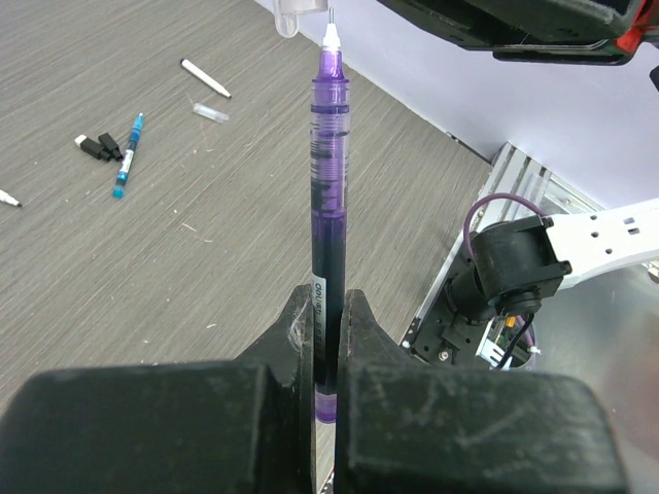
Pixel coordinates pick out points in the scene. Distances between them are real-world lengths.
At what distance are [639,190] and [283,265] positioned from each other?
0.556m

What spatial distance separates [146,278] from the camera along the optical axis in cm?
40.6

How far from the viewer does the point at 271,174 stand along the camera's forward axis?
50.4cm

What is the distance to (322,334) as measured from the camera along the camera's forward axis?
0.124 metres

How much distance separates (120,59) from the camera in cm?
51.7

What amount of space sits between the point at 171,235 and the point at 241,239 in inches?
2.92

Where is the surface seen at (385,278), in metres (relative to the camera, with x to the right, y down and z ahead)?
(0.067, 0.035, 0.486)

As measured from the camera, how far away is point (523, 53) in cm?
11.4

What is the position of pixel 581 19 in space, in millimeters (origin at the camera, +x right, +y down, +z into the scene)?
(54, -50, 86)

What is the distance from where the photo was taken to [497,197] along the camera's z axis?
47.2 cm

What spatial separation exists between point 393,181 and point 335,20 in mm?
310

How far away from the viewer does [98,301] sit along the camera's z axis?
38.4 cm

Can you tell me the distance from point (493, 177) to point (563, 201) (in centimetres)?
12.8

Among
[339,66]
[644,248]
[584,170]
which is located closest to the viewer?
[339,66]

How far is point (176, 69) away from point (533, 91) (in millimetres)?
506

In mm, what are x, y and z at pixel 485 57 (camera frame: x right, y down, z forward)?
(227, -280, 584)

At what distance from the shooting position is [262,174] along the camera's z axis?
50.1cm

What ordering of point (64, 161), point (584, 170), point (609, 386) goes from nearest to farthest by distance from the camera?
point (64, 161) < point (609, 386) < point (584, 170)

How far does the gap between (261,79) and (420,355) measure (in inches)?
16.84

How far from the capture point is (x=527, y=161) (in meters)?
0.660

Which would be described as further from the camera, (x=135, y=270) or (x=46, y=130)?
(x=46, y=130)

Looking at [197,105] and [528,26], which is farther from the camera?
[197,105]

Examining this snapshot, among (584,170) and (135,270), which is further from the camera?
(584,170)
